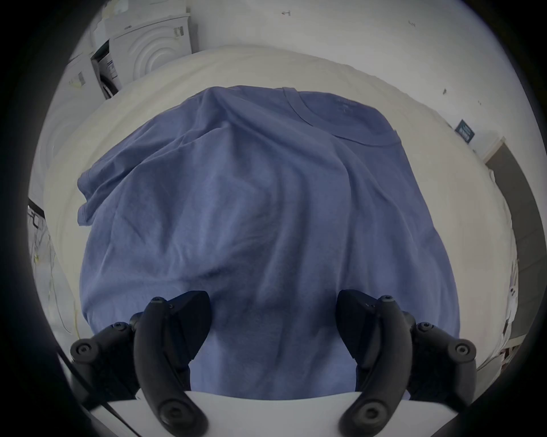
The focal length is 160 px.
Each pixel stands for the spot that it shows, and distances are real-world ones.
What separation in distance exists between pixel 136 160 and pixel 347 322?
25.7 centimetres

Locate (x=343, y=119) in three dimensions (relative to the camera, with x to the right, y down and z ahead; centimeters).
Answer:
(9.1, -13.1, 17.4)

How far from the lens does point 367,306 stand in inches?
2.67

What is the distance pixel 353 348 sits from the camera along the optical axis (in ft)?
0.22

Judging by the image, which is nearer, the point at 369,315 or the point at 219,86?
the point at 369,315

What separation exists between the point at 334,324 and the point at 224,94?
0.27 meters

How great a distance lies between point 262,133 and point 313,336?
0.18 metres

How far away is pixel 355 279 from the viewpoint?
0.11m

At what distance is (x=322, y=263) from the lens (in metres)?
0.11

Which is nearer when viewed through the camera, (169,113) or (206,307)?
(206,307)

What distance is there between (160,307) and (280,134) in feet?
0.54

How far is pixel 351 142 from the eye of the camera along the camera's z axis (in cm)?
16.2

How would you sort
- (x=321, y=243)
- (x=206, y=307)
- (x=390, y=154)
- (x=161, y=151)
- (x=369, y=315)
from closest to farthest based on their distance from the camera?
1. (x=369, y=315)
2. (x=206, y=307)
3. (x=321, y=243)
4. (x=161, y=151)
5. (x=390, y=154)

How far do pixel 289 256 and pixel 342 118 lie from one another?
188 mm

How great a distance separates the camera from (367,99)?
24.2 centimetres

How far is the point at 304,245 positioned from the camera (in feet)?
0.38

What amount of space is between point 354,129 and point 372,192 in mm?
99

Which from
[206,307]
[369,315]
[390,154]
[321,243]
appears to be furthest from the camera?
[390,154]

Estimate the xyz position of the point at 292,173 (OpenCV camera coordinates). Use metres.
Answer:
(0.016, -0.040, 0.137)

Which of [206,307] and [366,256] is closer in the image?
[206,307]

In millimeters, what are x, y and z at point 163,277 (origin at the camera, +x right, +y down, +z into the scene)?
(-85, 45, 100)

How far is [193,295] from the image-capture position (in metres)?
0.09

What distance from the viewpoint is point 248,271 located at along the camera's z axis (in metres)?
0.11
